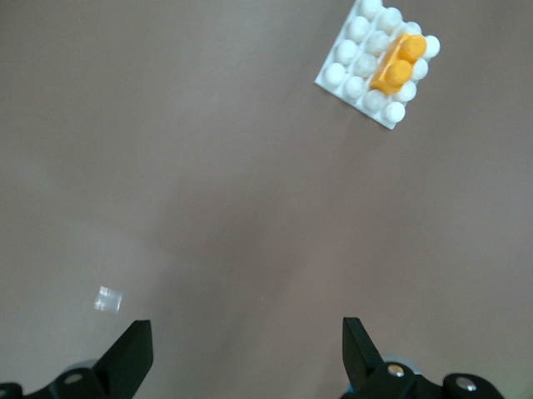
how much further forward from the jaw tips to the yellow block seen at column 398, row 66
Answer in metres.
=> 0.236
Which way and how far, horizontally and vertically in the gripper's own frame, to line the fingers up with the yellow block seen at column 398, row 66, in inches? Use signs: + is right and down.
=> (6.5, -8.1)
